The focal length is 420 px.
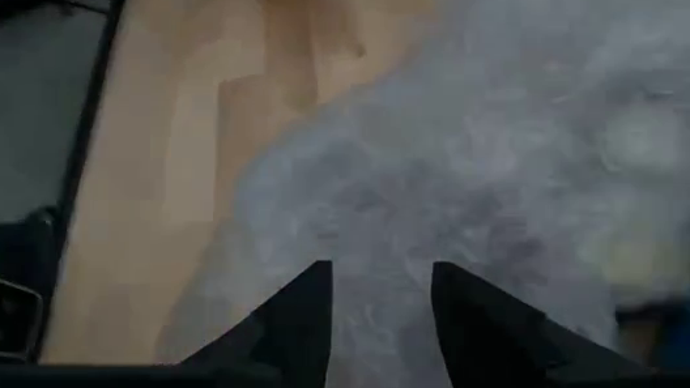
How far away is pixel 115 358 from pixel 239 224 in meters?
0.112

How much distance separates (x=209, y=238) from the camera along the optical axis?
289 millimetres

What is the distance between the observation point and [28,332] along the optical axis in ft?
0.868

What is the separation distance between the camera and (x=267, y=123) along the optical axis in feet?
1.099

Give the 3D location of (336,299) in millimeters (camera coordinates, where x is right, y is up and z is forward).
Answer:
(-5, -62, 245)

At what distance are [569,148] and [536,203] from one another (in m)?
0.037

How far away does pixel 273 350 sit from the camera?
2.37 inches

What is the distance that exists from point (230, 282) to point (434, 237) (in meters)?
0.130

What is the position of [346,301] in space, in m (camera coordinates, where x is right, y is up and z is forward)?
(0.001, -0.062, 0.243)

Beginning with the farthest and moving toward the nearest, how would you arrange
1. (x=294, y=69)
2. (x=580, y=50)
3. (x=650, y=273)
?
(x=294, y=69) > (x=580, y=50) > (x=650, y=273)

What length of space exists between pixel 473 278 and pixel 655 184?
0.171 meters

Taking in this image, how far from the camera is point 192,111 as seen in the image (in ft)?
1.190

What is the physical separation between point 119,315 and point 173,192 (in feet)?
0.310

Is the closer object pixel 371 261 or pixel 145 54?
pixel 371 261

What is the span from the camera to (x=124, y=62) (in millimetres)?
426

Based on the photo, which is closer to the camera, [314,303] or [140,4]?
[314,303]

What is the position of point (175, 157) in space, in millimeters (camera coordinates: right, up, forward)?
(-136, 29, 338)

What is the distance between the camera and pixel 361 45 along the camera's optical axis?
0.359m

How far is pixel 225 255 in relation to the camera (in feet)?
0.915

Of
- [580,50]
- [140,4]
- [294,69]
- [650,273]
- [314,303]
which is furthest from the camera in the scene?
[140,4]

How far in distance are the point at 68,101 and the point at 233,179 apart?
9.35 inches

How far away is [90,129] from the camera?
38.2 centimetres

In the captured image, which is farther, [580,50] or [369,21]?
[369,21]
